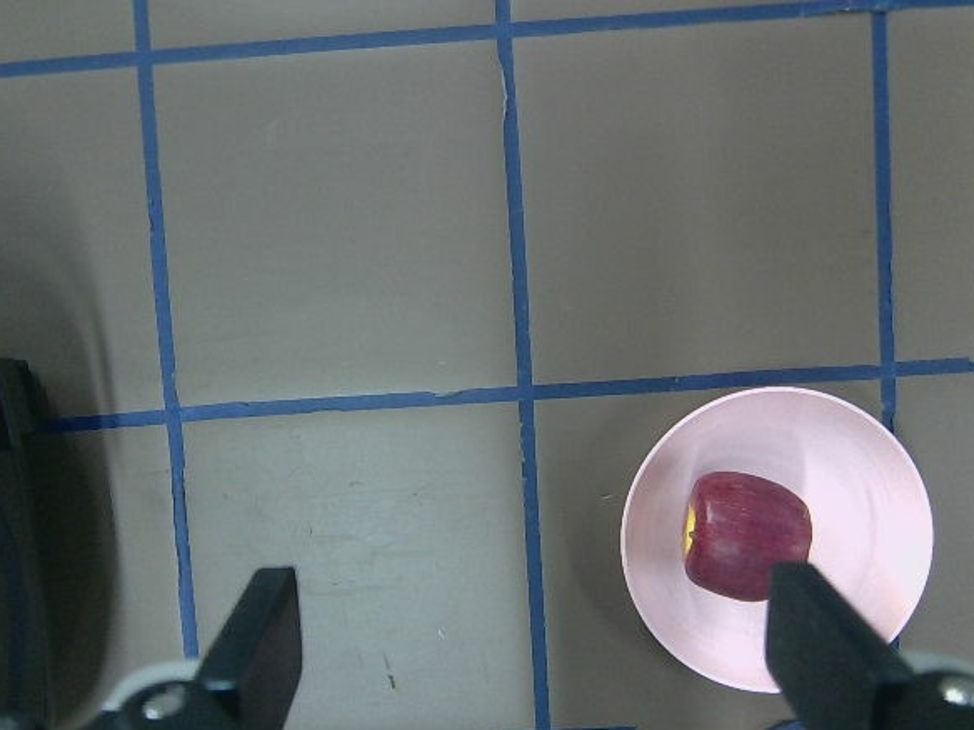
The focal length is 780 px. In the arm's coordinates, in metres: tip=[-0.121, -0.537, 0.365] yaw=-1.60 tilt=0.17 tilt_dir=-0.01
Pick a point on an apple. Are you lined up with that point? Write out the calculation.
Apple: at (746, 534)
Where the gripper would land: (508, 436)
Error right in the image ≈ 0.136 m
Error up in the image ≈ -0.051 m
Image right, in the arm's axes = (cos(yaw), sin(yaw)) = (cos(-1.60), sin(-1.60)) = (-0.029, -1.000)
Image up, in the arm's axes = (-sin(yaw), cos(yaw)) = (1.000, -0.029)
Move = error right * image right + error up * image up = 0.136 * (-0.029, -1.000) + (-0.051) * (1.000, -0.029) = (-0.055, -0.135) m
Goal = tip + move = (-0.121, -0.537) + (-0.055, -0.135) = (-0.176, -0.672) m
Distance to move = sqrt((-0.055)^2 + (-0.135)^2) = 0.146 m
Lined up (within 0.02 m)? 0.146 >= 0.02, so no
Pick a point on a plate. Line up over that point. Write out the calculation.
Plate: at (863, 469)
Where the gripper would land: (508, 436)
Error right in the image ≈ 0.233 m
Error up in the image ≈ -0.022 m
Image right, in the arm's axes = (cos(yaw), sin(yaw)) = (cos(-1.60), sin(-1.60)) = (-0.029, -1.000)
Image up, in the arm's axes = (-sin(yaw), cos(yaw)) = (1.000, -0.029)
Move = error right * image right + error up * image up = 0.233 * (-0.029, -1.000) + (-0.022) * (1.000, -0.029) = (-0.029, -0.232) m
Goal = tip + move = (-0.121, -0.537) + (-0.029, -0.232) = (-0.150, -0.769) m
Distance to move = sqrt((-0.029)^2 + (-0.232)^2) = 0.234 m
Lined up already (within 0.02 m)? 0.234 >= 0.02, so no
